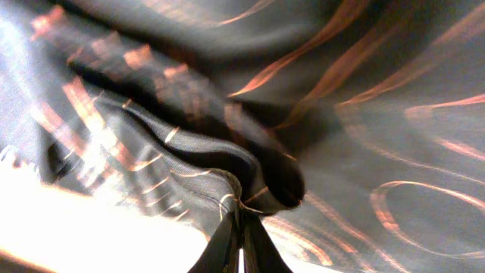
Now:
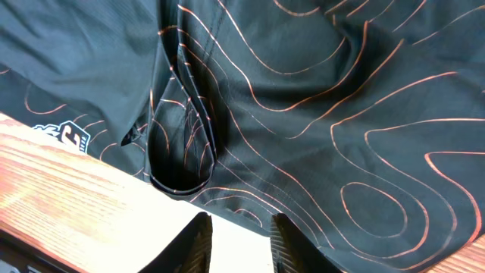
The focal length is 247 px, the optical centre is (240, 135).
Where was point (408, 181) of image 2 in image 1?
out of view
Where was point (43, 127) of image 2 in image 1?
out of view
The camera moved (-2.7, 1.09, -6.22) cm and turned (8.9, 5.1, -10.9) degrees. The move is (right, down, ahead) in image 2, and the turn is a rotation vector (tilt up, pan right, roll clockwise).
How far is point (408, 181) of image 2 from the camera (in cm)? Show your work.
Same point in image 1: out of view, so can't triangulate
Depth by eye ~ 13.8 cm
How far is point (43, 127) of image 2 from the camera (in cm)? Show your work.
Same point in image 1: out of view, so can't triangulate
Depth by eye ~ 21.3 cm
